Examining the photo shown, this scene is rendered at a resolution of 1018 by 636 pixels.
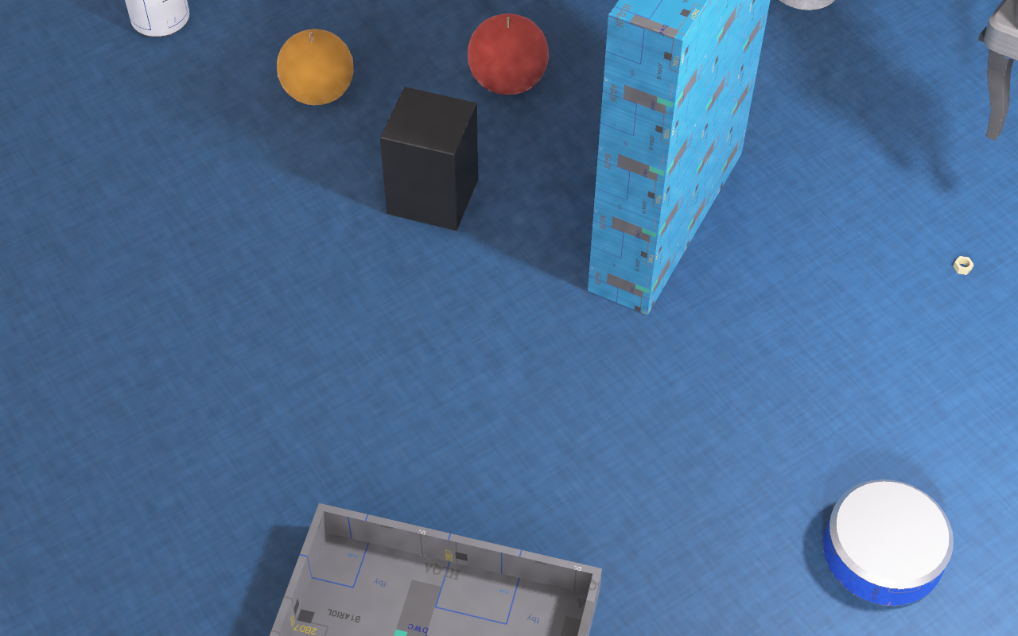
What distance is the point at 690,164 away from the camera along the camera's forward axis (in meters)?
1.16

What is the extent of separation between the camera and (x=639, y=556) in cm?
110.8

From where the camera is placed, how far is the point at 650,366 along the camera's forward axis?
1202 millimetres

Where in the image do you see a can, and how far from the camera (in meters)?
(887, 542), 1.076 meters

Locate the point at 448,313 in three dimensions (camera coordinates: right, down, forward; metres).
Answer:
(-0.048, -0.003, 1.231)

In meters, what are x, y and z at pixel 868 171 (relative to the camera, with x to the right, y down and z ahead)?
(0.303, -0.124, 1.320)

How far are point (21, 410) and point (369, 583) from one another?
30.5 centimetres

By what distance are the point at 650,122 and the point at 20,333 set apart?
0.52 meters

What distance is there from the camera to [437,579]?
1.09m

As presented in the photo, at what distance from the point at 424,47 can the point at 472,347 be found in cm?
33.1

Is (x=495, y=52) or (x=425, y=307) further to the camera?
(x=495, y=52)

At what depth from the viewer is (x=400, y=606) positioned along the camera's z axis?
3.546 ft

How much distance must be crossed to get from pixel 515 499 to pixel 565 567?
86 millimetres

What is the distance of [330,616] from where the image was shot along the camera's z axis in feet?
3.53

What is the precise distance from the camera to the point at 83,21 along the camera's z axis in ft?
4.67

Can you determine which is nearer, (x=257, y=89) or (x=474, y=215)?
(x=474, y=215)

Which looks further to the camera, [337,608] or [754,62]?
[754,62]

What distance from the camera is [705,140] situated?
117.1 centimetres
